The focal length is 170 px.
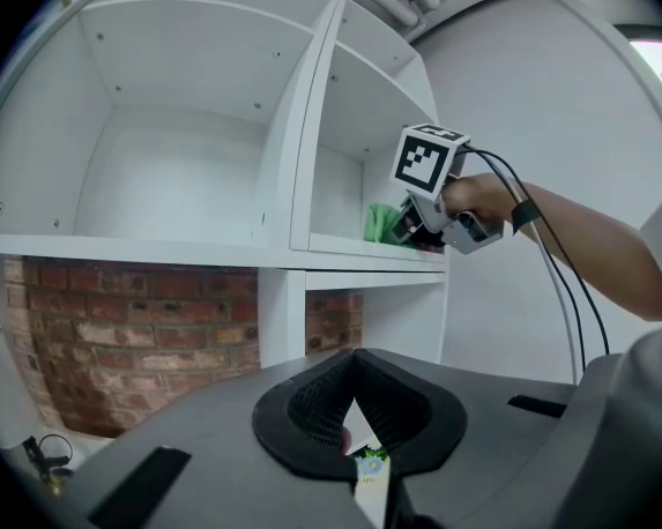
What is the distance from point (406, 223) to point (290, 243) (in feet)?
0.561

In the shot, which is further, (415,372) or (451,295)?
(451,295)

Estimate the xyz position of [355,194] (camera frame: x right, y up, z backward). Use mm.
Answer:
(68, 203, -479)

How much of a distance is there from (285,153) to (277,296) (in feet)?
0.447

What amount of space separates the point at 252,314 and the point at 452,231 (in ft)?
1.459

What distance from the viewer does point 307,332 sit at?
47.6 cm

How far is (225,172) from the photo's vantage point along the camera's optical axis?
31.4 cm

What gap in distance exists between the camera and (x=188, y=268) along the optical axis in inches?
13.24

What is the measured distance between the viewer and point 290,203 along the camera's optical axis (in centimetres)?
14.1

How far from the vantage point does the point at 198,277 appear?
0.347m

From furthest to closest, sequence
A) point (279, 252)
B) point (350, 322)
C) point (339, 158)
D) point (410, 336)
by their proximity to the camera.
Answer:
point (350, 322), point (339, 158), point (410, 336), point (279, 252)

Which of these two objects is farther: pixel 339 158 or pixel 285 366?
pixel 339 158

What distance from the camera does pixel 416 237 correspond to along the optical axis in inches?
9.93

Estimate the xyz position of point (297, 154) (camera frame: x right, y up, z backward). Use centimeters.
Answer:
(-3.1, 9.8, -14.0)

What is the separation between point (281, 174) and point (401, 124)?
35.1cm

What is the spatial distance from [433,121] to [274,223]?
0.409 meters

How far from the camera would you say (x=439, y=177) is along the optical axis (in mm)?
154

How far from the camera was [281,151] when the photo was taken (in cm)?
13.8

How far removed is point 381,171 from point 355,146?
3.92 inches

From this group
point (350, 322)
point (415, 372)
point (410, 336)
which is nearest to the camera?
point (415, 372)

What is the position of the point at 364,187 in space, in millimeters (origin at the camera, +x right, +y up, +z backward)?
(96, 228, -482)

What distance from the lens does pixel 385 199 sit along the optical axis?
41.4 cm

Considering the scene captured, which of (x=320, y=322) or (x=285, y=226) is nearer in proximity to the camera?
(x=285, y=226)
